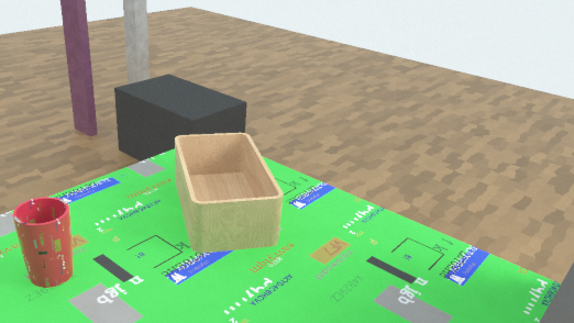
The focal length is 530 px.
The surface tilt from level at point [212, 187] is 0°.
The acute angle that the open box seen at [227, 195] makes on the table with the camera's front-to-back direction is 20°.
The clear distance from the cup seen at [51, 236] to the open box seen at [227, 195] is 16.2 cm.
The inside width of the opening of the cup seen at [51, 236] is 6.0 cm.
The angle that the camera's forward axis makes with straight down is 64°.
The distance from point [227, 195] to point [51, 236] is 33.5 cm.
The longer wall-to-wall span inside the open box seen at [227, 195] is 22.2 cm.
